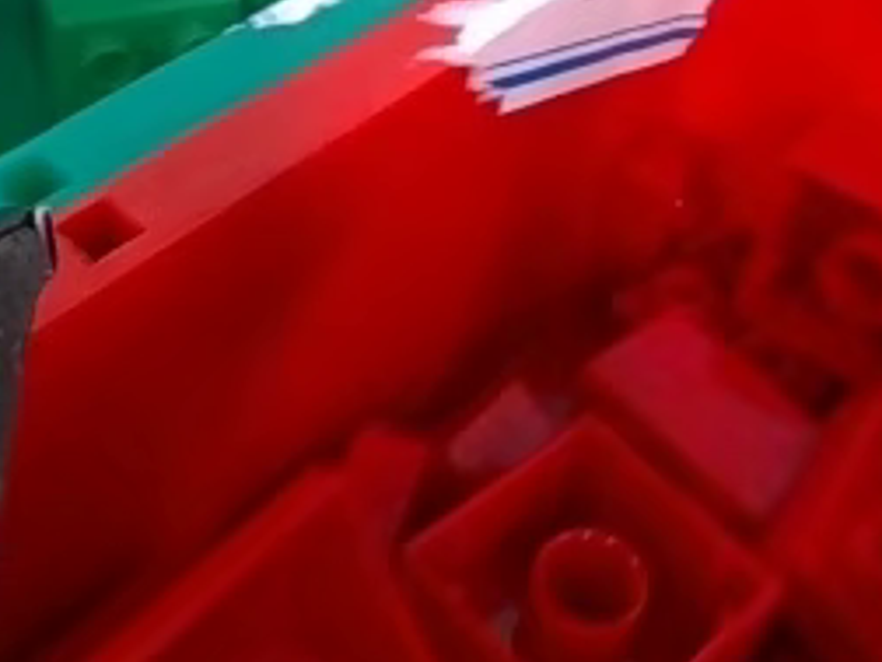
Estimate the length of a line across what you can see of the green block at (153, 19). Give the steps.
Physical size ≈ 3.4 cm
Edge pixels: (43, 35), (241, 7)
Apparent size = sqrt((241 - 43)^2 + (35 - 7)^2) = 200 px
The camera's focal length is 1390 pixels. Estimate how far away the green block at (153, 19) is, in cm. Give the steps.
Depth = focal length * physical size / apparent size = 1390 * 3.4 / 200 = 23.6 cm
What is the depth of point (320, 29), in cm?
16.5
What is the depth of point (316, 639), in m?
0.149
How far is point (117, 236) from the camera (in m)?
0.138
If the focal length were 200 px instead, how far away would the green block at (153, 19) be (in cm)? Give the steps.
Depth = focal length * physical size / apparent size = 200 * 3.4 / 200 = 3.4 cm
